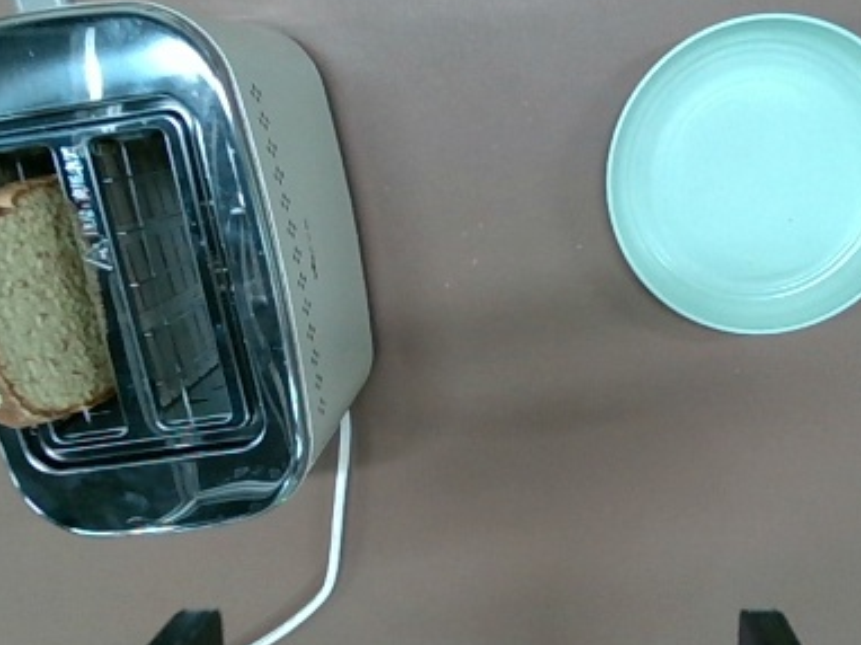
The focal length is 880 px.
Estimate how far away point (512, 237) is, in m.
0.575
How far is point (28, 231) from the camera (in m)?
0.384
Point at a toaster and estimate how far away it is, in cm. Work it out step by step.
Pixel: (183, 131)
Opposite edges: (87, 2), (217, 521)
Size in the image = √((217 - 87)² + (521 - 2)²) = 535 px
Physical size ≈ 24.4 cm
Distance = focal length · physical size / size in the image = 880 · 24.4 / 535 = 40.1 cm
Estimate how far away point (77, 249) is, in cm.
41.6
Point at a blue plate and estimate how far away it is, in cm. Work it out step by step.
Pixel: (769, 152)
Opposite edges: (766, 14), (766, 332)
Size in the image = 332 - 14 = 318 px
Physical size ≈ 19.9 cm
Distance = focal length · physical size / size in the image = 880 · 19.9 / 318 = 55.1 cm
